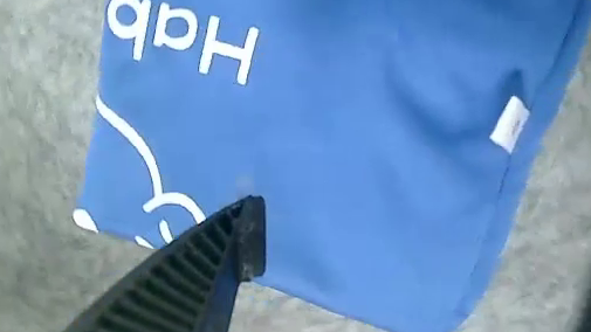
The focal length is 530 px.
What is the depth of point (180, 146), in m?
0.205
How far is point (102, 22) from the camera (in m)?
0.197
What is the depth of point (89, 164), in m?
0.214
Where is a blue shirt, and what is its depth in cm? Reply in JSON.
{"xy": [385, 21], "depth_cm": 18.1}
